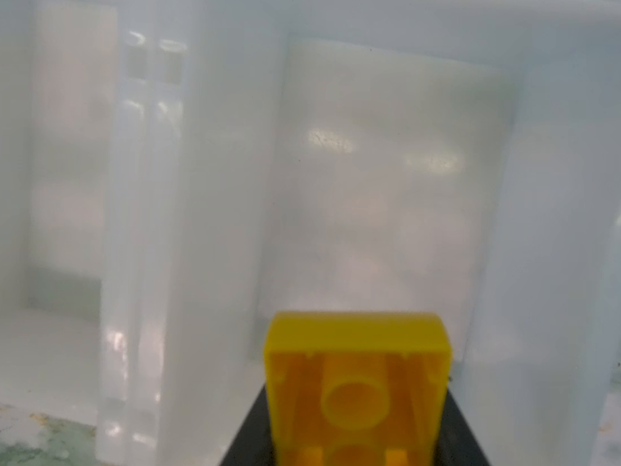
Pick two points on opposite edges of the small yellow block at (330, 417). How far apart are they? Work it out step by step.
Physical size ~ 3.0 cm
Edges: (270, 417), (440, 417)
Apparent size = 440 - 270 = 170 px
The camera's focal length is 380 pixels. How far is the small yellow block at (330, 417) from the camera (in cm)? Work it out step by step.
Depth = focal length * physical size / apparent size = 380 * 3.0 / 170 = 6.7 cm
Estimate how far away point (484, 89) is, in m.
0.154
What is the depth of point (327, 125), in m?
0.162
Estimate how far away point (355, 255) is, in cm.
16.9
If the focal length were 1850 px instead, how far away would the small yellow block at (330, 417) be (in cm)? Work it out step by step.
Depth = focal length * physical size / apparent size = 1850 * 3.0 / 170 = 32.6 cm
